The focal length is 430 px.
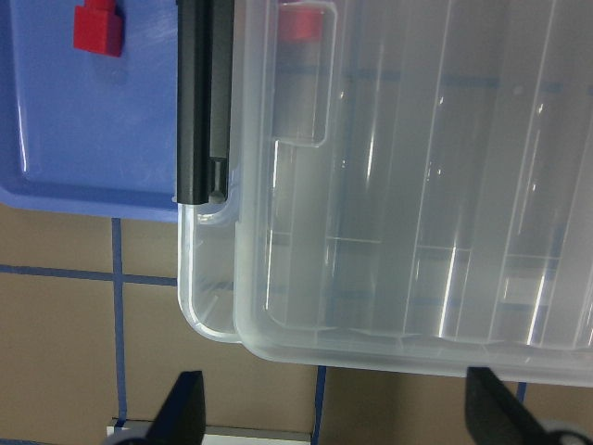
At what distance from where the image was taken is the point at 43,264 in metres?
0.488

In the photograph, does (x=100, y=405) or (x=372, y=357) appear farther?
(x=100, y=405)

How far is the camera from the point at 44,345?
0.514 meters

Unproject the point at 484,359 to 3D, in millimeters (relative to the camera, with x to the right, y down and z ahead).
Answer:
(128, 93, 296)

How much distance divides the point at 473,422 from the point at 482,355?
6.86 inches

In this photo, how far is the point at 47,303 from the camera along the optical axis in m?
0.500

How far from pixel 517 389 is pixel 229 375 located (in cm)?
34.8

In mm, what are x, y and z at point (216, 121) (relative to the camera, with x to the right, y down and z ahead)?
(-53, -66, 276)

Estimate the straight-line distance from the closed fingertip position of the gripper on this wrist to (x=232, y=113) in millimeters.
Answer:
192

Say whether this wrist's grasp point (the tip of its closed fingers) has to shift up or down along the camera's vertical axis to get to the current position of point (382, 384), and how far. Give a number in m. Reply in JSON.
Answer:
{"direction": "down", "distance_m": 0.135}

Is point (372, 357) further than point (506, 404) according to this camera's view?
Yes

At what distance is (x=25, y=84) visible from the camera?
43.5 cm

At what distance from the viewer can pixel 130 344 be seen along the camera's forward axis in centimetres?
51.1

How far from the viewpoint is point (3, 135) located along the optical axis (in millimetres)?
433

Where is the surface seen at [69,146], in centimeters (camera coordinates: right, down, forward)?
(-24.0, -8.2, 44.9)

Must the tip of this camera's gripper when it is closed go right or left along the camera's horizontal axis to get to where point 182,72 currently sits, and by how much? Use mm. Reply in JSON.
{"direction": "left", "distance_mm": 84}

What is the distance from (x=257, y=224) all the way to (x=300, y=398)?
317 millimetres

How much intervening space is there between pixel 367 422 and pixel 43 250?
1.419ft

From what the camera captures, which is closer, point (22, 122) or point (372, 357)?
point (372, 357)

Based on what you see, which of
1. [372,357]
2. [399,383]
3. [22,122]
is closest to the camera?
[372,357]

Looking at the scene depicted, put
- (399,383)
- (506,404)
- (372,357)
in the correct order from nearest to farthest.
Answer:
(506,404) → (372,357) → (399,383)

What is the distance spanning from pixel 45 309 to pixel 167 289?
0.148 meters

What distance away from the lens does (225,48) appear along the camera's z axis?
0.870ft

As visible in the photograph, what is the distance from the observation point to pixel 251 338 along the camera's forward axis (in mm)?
294

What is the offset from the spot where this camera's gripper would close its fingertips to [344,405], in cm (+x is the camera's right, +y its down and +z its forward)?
(4.3, 16.4, 36.5)

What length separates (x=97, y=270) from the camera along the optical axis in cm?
48.8

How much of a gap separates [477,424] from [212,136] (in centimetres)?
21.7
